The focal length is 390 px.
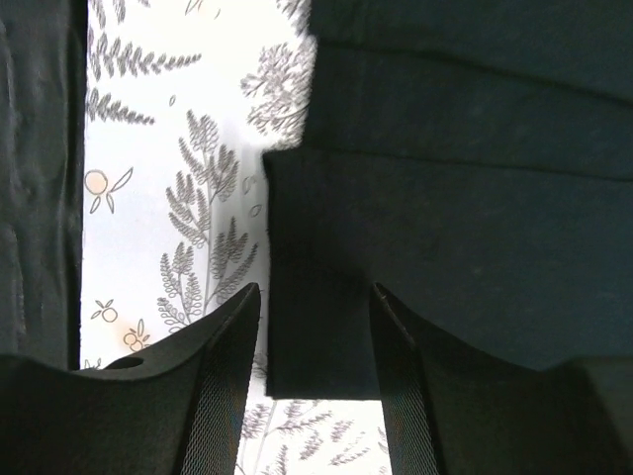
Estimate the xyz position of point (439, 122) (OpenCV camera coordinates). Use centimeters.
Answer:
(4.8, -4.7, 15.2)

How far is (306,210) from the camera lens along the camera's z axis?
15.3cm

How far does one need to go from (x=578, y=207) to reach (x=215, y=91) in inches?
6.25

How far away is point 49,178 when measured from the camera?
0.449ft

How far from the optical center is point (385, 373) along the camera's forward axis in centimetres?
11.5

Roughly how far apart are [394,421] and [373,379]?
76mm

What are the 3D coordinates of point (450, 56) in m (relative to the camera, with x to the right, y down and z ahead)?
(0.051, -0.070, 0.146)

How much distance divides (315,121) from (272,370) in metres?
0.105

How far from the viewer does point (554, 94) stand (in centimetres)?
15.5

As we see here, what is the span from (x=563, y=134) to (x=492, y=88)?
0.125 ft

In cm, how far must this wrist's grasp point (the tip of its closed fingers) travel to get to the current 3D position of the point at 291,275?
1.4

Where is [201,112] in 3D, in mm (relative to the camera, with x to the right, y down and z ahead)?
(-42, -47, 139)

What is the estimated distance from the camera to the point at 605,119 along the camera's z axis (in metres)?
0.161

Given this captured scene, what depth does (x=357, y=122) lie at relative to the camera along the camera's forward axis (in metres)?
0.148

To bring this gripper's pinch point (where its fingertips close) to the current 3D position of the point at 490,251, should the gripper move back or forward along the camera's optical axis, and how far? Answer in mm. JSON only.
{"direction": "forward", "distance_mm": 19}

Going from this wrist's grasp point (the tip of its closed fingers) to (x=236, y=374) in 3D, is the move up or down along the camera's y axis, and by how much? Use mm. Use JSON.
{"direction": "down", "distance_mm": 17}

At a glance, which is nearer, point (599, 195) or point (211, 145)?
point (211, 145)

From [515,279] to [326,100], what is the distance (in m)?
0.114

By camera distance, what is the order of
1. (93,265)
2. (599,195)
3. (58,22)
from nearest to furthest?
(58,22)
(93,265)
(599,195)

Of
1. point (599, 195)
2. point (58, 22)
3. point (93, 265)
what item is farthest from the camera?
point (599, 195)

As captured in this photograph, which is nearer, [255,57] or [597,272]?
[255,57]

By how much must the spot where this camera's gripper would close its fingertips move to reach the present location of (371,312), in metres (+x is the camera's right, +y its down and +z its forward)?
(0.022, 0.007, -0.004)

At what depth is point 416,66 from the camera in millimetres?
146

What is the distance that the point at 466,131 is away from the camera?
0.507 ft

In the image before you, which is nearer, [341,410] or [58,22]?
[58,22]

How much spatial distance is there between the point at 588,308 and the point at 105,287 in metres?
0.214

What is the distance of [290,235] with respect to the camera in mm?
155
